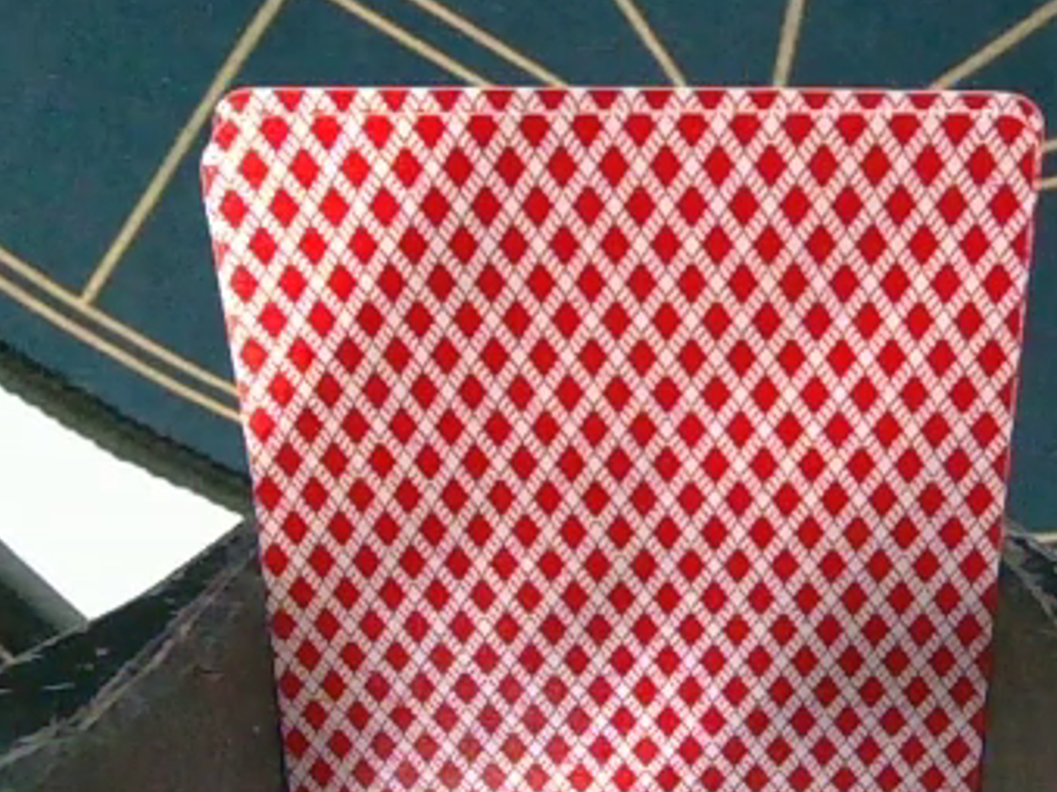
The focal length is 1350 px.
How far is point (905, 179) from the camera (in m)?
0.10
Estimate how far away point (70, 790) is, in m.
0.07
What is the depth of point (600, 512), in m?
0.11
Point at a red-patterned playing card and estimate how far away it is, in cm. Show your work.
Position in the image: (628, 313)
Edges: (263, 553), (996, 553)
Apparent span = 996 − 263 = 733 px
Actual span ≈ 6.2 cm
Depth = focal length × actual span ÷ apparent span = 1350 × 6.2 ÷ 733 = 11.4 cm
